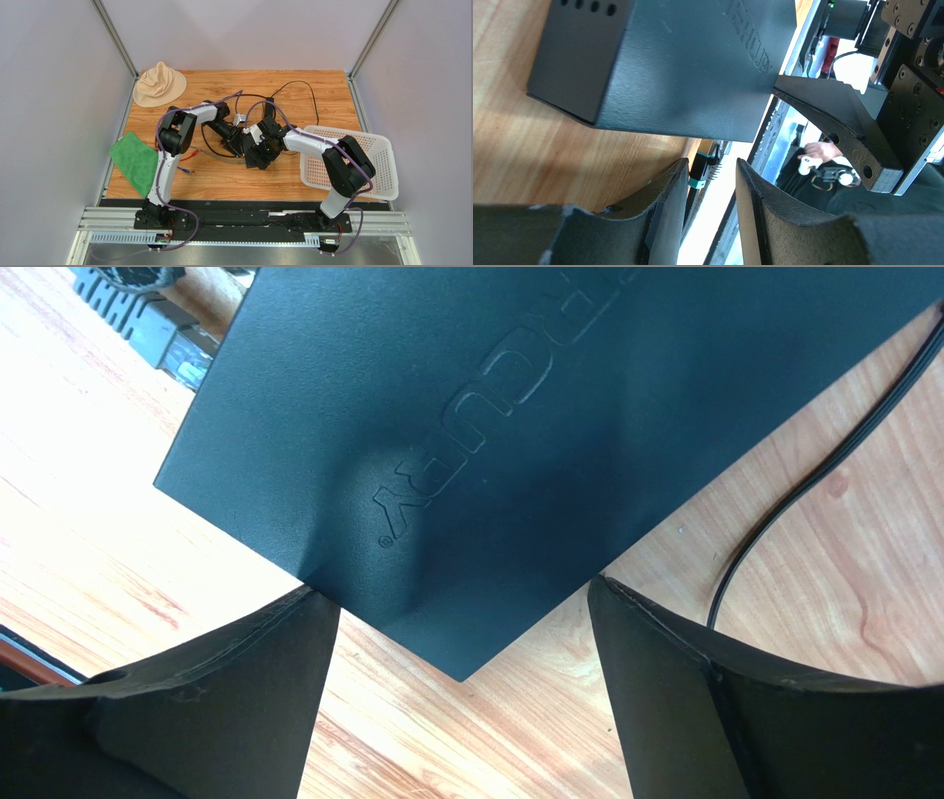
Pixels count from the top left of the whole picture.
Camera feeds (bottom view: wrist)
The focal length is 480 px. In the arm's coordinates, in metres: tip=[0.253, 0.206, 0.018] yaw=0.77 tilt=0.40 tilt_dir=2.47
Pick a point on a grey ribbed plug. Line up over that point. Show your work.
Grey ribbed plug: pixel (155, 322)
Going straight down, the gripper lands at: (463, 585)
Error right in the picture ≈ -0.068 m
Error up in the picture ≈ 0.078 m
Picture right, in the arm's axes = (cos(yaw), sin(yaw)) = (cos(0.77), sin(0.77)) = (0.718, 0.696)
Picture up, in the arm's axes = (-sin(yaw), cos(yaw)) = (-0.696, 0.718)
Move = error right × picture right + error up × picture up = -0.068 × (0.718, 0.696) + 0.078 × (-0.696, 0.718) = (-0.103, 0.009) m
Goal = tip + move = (0.253, 0.206) + (-0.103, 0.009) = (0.150, 0.215) m
Distance to move = √((-0.103)² + 0.009²) = 0.103 m
Lined up before the move (within 0.02 m)? 0.103 ≥ 0.02, so no
